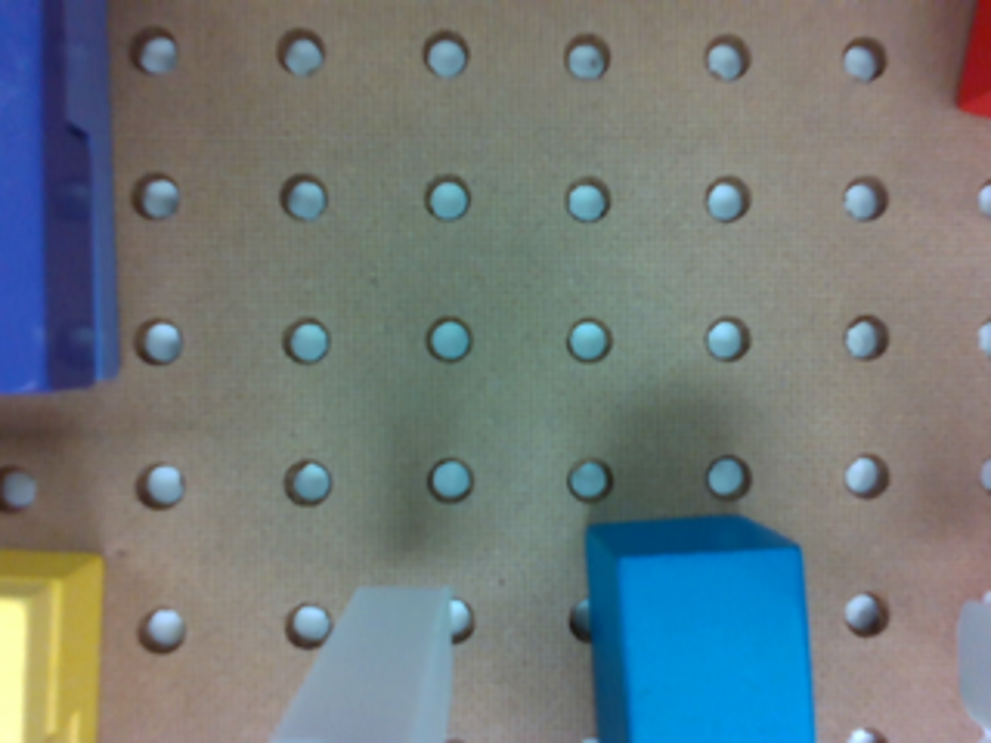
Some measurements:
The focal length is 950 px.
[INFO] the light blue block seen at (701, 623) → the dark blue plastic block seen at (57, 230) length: 0.112 metres
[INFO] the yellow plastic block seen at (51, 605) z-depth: 0.145 metres
